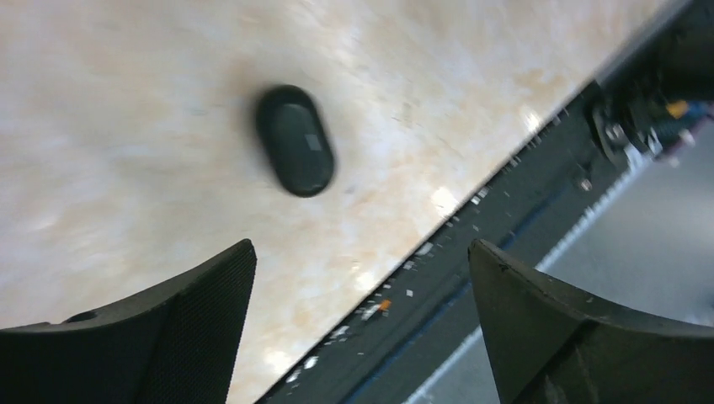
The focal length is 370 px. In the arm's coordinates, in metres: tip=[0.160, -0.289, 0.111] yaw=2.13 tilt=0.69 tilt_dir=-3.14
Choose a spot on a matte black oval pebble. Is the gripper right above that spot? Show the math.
Matte black oval pebble: pixel (289, 125)
Spot straight below the gripper: (310, 199)
Offset right in the picture ≈ -0.012 m
Offset up in the picture ≈ 0.044 m
Picture right, in the arm's axes = (cos(yaw), sin(yaw)) = (cos(2.13), sin(2.13)) = (-0.531, 0.848)
Picture up, in the arm's axes = (-sin(yaw), cos(yaw)) = (-0.848, -0.531)
Move = offset right · picture right + offset up · picture up = -0.012 · (-0.531, 0.848) + 0.044 · (-0.848, -0.531) = (-0.031, -0.034) m
Target = tip + move = (0.160, -0.289) + (-0.031, -0.034) = (0.129, -0.323) m
Distance to move = √((-0.031)² + (-0.034)²) = 0.046 m
Lined up (within 0.02 m)? 0.046 ≥ 0.02, so no
